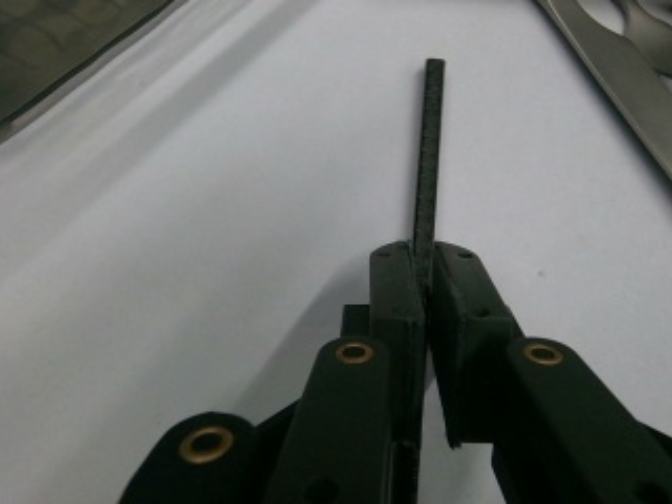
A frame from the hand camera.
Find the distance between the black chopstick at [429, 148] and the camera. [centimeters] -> 12.9 cm.
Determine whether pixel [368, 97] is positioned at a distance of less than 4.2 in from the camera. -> No.
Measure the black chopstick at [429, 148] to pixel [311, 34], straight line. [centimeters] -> 5.9 cm.
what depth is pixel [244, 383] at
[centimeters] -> 10.9 cm.
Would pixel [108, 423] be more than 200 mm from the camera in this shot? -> No.
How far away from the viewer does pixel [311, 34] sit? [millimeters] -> 151 mm.
